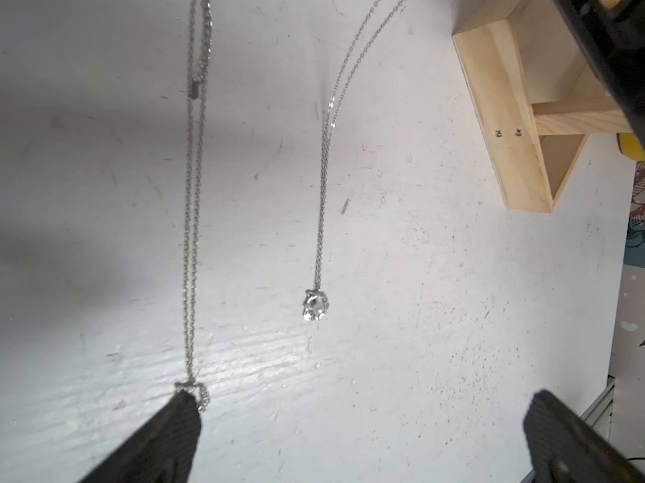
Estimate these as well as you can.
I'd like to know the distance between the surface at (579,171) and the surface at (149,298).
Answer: 18 inches
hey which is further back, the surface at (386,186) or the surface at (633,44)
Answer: the surface at (386,186)
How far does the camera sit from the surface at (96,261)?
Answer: 5 inches
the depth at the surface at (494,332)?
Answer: 12 inches
